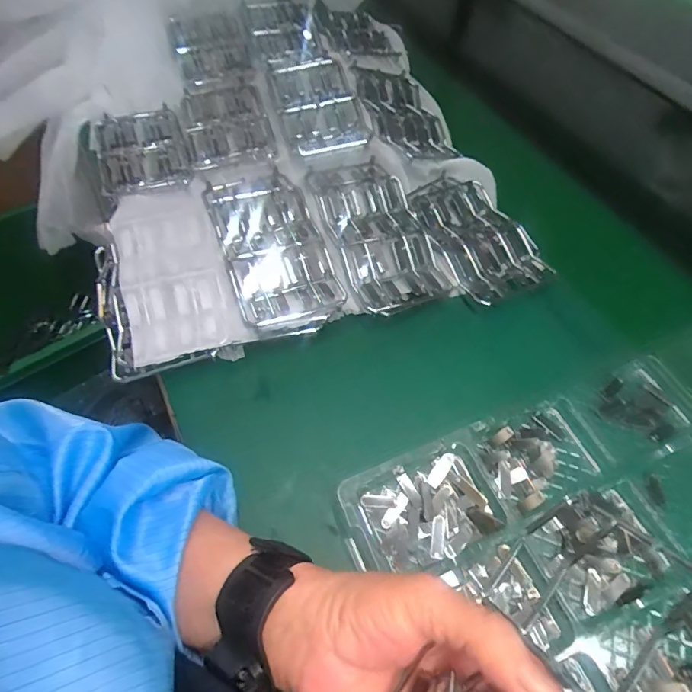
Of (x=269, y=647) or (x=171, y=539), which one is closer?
(x=269, y=647)

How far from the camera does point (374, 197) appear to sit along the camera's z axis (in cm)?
47.1

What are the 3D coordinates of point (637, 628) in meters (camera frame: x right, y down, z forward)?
(0.187, 0.181, 0.290)

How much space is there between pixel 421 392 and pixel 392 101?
1.290ft

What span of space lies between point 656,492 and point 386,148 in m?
0.406

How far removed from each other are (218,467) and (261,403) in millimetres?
90

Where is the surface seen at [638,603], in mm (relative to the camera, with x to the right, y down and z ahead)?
(190, 167, 295)

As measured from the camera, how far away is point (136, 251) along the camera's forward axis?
415 millimetres

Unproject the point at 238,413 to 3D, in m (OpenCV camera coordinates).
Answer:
(-0.093, 0.058, 0.390)

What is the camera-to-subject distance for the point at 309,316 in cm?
37.9

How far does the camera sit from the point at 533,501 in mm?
329

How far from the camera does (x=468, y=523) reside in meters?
0.317

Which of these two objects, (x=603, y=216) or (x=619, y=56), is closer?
(x=619, y=56)

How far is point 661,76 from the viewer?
1.417m

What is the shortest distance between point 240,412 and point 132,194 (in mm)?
277

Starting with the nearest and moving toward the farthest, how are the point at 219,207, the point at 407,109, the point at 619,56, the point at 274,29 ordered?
the point at 219,207
the point at 407,109
the point at 274,29
the point at 619,56

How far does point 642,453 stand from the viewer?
352 mm

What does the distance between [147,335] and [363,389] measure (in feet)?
0.634

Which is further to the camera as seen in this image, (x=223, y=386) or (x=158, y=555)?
(x=223, y=386)

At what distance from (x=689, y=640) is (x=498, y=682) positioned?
20.7 cm

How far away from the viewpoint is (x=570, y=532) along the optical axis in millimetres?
318

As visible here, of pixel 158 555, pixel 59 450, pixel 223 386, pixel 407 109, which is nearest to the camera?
pixel 158 555

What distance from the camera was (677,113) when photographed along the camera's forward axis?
1363mm
